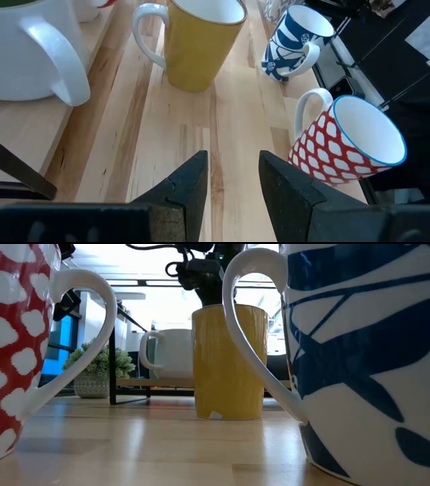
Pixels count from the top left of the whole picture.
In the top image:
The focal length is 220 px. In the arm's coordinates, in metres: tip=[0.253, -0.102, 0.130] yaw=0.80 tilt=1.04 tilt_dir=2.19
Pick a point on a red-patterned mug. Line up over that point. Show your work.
Red-patterned mug: pixel (342, 145)
Going straight down, the gripper lands at: (185, 225)
Error right in the picture ≈ 0.128 m
Error up in the picture ≈ 0.059 m
Picture right, in the arm's axes = (cos(yaw), sin(yaw)) = (cos(0.80), sin(0.80)) = (0.697, 0.717)
Picture up, in the arm's axes = (-sin(yaw), cos(yaw)) = (-0.717, 0.697)
Move = error right × picture right + error up × picture up = 0.128 × (0.697, 0.717) + 0.059 × (-0.717, 0.697) = (0.047, 0.133) m
New position = tip + move = (0.253, -0.102) + (0.047, 0.133) = (0.300, 0.031) m
Distance to move = √(0.047² + 0.133²) = 0.141 m
Lined up before moving (within 0.02 m)? 0.141 ≥ 0.02, so no
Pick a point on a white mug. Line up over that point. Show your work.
White mug: pixel (33, 54)
Going straight down, the gripper lands at: (185, 225)
Error right in the picture ≈ -0.138 m
Error up in the picture ≈ 0.081 m
Picture right, in the arm's axes = (cos(yaw), sin(yaw)) = (cos(0.80), sin(0.80)) = (0.697, 0.717)
Picture up, in the arm's axes = (-sin(yaw), cos(yaw)) = (-0.717, 0.697)
Move = error right × picture right + error up × picture up = -0.138 × (0.697, 0.717) + 0.081 × (-0.717, 0.697) = (-0.154, -0.042) m
New position = tip + move = (0.253, -0.102) + (-0.154, -0.042) = (0.099, -0.144) m
Distance to move = √((-0.154)² + (-0.042)²) = 0.160 m
Lined up before moving (within 0.02 m)? 0.160 ≥ 0.02, so no
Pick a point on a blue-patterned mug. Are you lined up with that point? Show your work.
Blue-patterned mug: pixel (291, 44)
Going straight down, the gripper lands at: (185, 225)
Error right in the picture ≈ 0.122 m
Error up in the picture ≈ 0.244 m
Picture right, in the arm's axes = (cos(yaw), sin(yaw)) = (cos(0.80), sin(0.80)) = (0.697, 0.717)
Picture up, in the arm's axes = (-sin(yaw), cos(yaw)) = (-0.717, 0.697)
Move = error right × picture right + error up × picture up = 0.122 × (0.697, 0.717) + 0.244 × (-0.717, 0.697) = (-0.090, 0.258) m
New position = tip + move = (0.253, -0.102) + (-0.090, 0.258) = (0.163, 0.156) m
Distance to move = √((-0.090)² + 0.258²) = 0.273 m
Lined up (within 0.02 m)? 0.273 ≥ 0.02, so no
